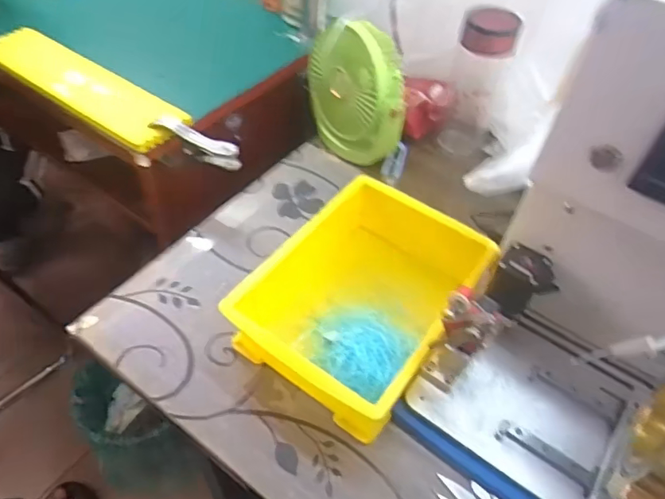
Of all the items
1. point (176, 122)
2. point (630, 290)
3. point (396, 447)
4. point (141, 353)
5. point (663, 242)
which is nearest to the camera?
point (663, 242)

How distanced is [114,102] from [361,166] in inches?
13.34

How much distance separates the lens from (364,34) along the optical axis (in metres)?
0.624

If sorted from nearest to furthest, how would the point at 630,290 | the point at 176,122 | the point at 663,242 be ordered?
the point at 663,242 → the point at 630,290 → the point at 176,122

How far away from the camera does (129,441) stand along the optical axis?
881mm

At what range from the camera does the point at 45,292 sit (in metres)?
1.492

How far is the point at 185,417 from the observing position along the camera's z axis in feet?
1.568

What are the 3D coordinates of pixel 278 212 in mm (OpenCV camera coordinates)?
(-70, -47, 656)

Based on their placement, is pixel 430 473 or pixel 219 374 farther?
pixel 219 374

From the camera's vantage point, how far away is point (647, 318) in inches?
15.85

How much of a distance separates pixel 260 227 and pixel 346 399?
0.903ft

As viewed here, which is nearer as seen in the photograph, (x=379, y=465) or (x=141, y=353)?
(x=379, y=465)

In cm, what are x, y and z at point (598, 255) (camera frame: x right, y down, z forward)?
(23.3, 0.5, 45.0)

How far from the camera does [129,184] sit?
79.1 centimetres

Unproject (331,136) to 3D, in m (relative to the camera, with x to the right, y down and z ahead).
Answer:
(-0.002, -0.160, 0.722)

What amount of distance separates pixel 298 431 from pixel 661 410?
291mm

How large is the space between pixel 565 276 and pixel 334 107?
370mm

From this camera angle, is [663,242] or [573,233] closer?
[663,242]

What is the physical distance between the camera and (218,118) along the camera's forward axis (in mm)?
724

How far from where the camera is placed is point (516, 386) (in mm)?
495

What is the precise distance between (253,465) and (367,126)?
42.1 centimetres

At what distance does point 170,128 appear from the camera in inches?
24.07

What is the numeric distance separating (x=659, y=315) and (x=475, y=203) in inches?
15.59
